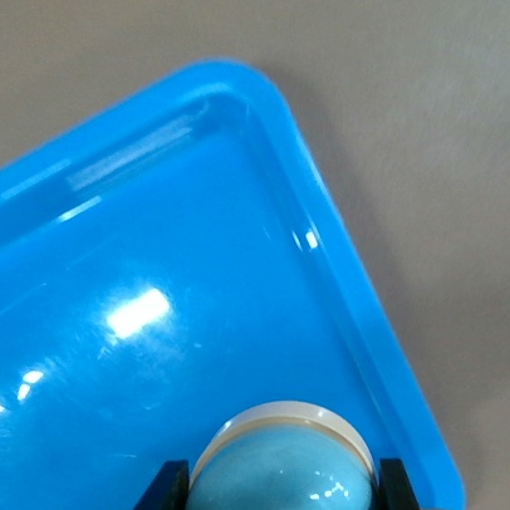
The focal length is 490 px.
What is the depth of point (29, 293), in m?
0.267
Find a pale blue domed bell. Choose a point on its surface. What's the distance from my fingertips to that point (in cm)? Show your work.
Where the fingertips would meet: at (282, 480), depth ≈ 16.4 cm
Pale blue domed bell: at (283, 498), depth ≈ 12.9 cm
Forward = object depth - fingertip depth = 12.9 - 16.4 = -3.5 cm
Right of the fingertips ≈ 0.3 cm
Down from the fingertips ≈ -0.8 cm
Distance = √(forward² + right² + down²) = √((-3.5)² + 0.3² + (-0.8)²) = 3.6 cm
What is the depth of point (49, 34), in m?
0.253
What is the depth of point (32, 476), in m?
0.279
